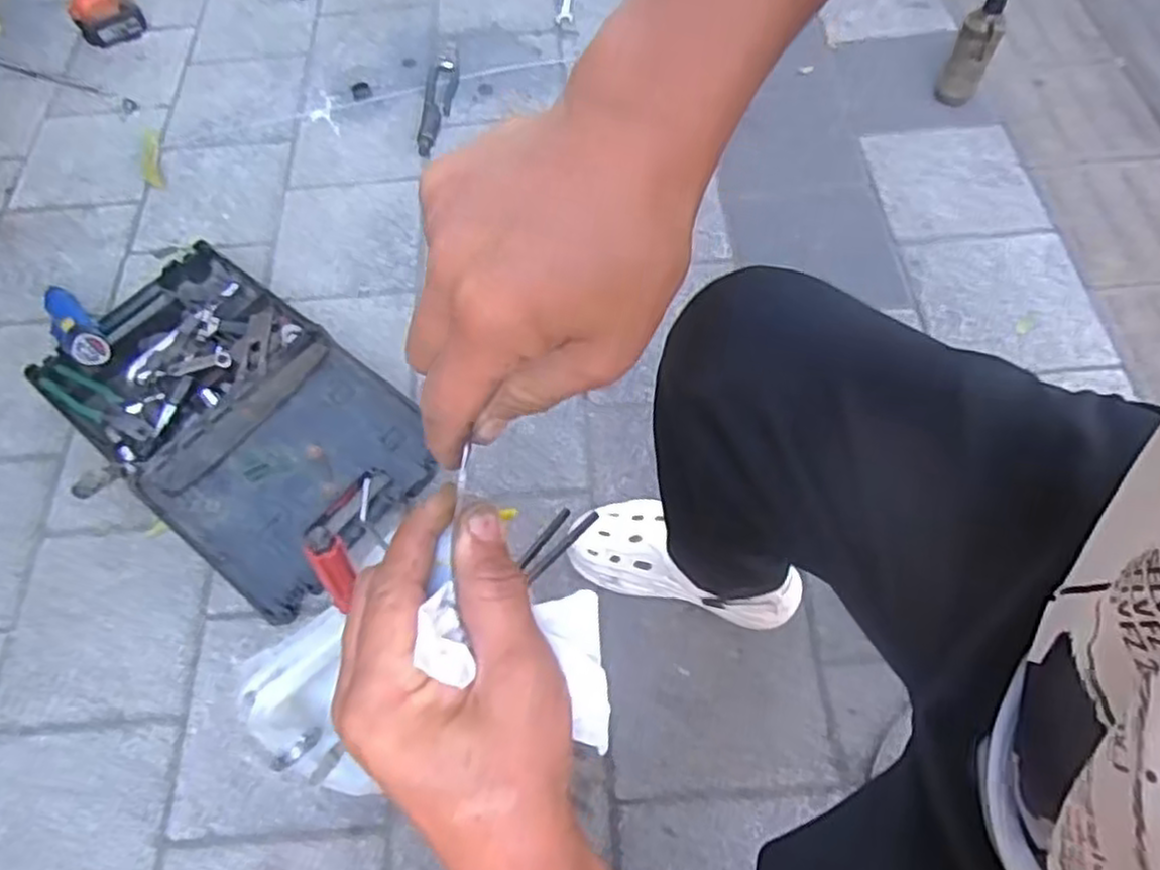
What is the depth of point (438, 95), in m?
1.365
